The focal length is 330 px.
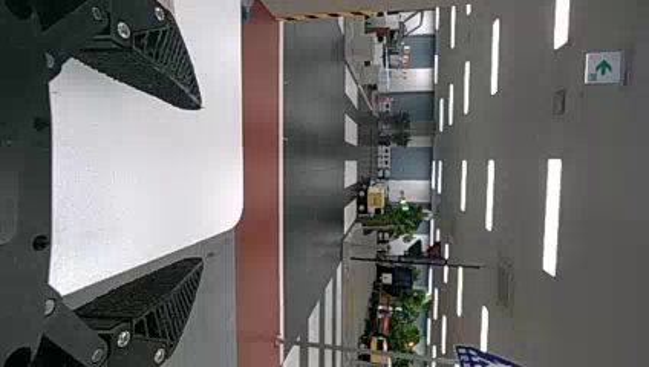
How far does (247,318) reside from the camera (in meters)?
2.442

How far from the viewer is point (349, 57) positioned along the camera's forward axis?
22.354ft

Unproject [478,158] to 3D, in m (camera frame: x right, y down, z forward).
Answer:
(3.106, -0.499, 6.915)

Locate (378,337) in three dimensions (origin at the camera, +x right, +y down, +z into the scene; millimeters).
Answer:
(1340, 4218, 8993)

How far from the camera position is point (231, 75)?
1.508 feet

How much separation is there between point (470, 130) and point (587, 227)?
523.8 centimetres

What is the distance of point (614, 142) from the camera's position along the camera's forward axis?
8.410 feet

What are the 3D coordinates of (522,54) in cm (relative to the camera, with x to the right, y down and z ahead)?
(267.8, -177.6, 456.9)

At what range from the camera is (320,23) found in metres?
4.549

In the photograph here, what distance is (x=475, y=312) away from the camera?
672.6 centimetres

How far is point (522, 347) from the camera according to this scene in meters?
4.254

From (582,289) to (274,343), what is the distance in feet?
9.158

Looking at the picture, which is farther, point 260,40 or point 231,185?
point 260,40

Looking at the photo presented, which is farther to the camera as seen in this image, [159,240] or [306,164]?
[306,164]

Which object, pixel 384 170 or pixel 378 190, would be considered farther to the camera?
pixel 384 170

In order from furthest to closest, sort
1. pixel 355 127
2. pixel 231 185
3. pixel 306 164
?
pixel 355 127, pixel 306 164, pixel 231 185

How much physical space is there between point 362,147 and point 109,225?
30.421 feet

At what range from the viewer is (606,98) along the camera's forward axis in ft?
8.735

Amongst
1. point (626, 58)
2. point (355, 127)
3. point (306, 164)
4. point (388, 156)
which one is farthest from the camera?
point (388, 156)

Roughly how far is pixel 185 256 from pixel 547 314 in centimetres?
380.7

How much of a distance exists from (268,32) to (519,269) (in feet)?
13.983

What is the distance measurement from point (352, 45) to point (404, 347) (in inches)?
319.80

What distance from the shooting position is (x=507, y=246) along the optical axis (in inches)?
196.21
